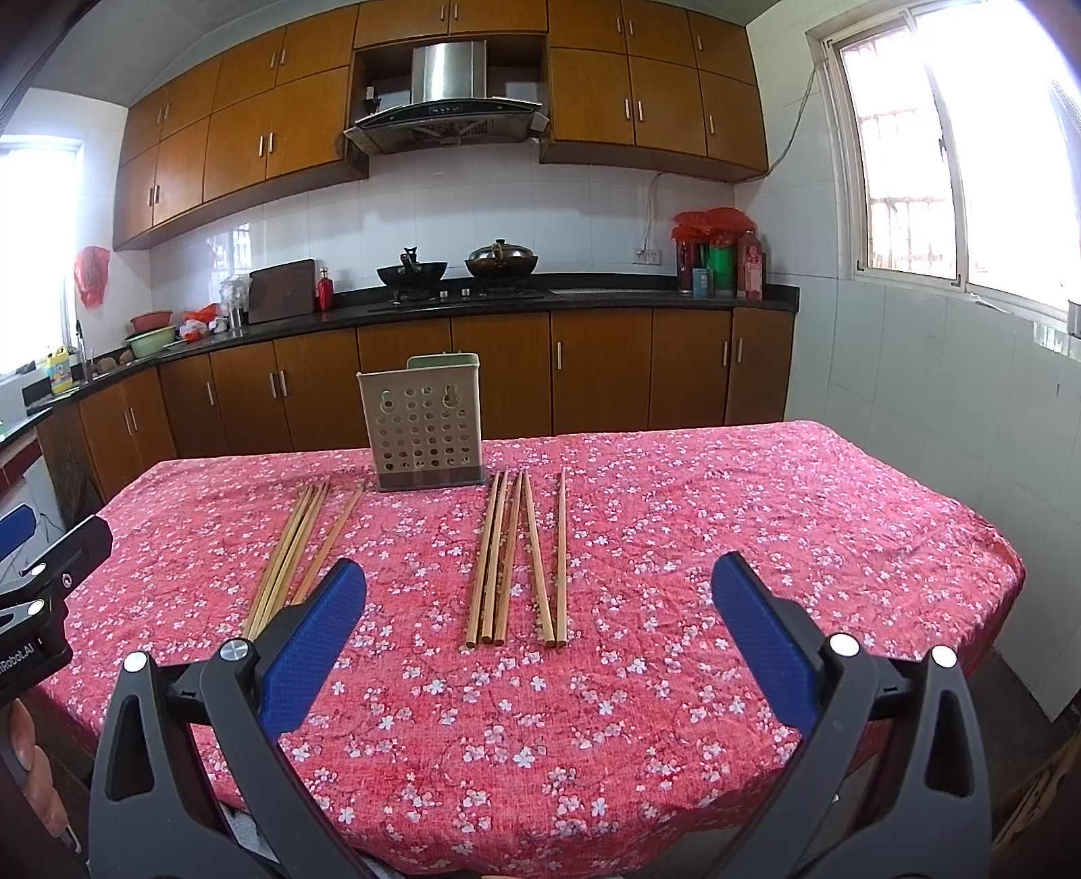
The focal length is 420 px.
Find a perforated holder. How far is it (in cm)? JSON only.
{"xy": [422, 410], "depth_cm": 44.1}
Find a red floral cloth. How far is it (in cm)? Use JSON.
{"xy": [519, 758], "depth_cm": 18.1}
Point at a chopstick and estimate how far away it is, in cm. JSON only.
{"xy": [512, 535], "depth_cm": 37.8}
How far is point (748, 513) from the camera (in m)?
0.401
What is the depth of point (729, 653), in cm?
24.2
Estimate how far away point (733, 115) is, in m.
1.443
